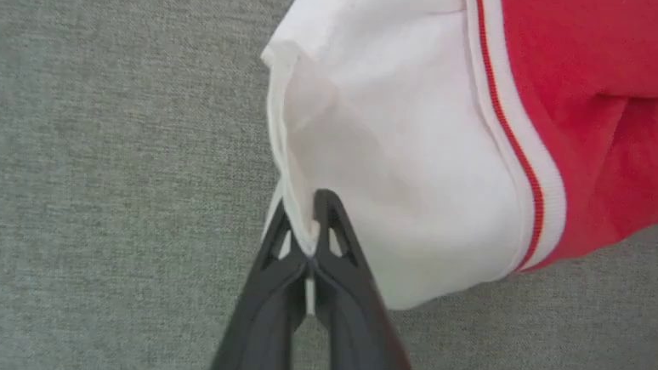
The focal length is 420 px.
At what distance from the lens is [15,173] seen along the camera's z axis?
0.411 ft

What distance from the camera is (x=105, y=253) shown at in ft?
0.435

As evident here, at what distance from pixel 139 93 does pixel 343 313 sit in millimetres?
102

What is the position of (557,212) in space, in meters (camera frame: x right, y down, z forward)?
(0.077, 0.009, 0.144)

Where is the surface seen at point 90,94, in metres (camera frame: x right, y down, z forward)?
(-0.075, -0.028, 0.129)

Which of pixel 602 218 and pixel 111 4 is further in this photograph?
pixel 602 218

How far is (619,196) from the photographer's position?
158 mm

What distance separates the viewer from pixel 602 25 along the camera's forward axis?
155mm

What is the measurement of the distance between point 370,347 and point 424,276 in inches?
2.96

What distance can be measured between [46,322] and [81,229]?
0.101 ft

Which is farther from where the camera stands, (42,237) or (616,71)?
(616,71)

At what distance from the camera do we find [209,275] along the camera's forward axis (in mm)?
139

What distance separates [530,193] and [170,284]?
0.398 ft

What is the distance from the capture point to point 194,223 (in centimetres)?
13.7

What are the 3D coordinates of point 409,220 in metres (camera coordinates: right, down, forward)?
(0.024, 0.011, 0.131)

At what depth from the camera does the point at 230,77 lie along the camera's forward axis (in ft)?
0.451

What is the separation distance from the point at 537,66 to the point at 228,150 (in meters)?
0.117

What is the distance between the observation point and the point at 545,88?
0.152 metres

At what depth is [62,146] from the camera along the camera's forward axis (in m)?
0.128

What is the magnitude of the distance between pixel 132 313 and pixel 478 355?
0.409 ft
